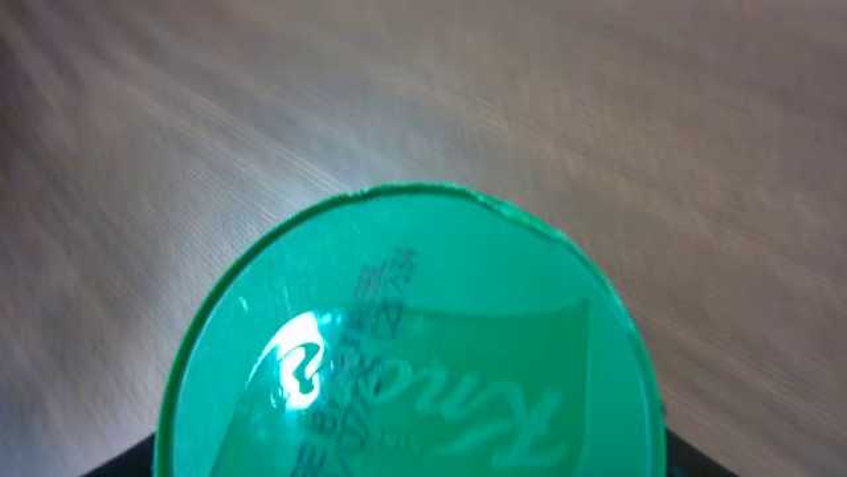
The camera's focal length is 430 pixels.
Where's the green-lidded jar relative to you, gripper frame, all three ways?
That's 0.001 metres left, 0.031 metres up and 0.021 metres back.
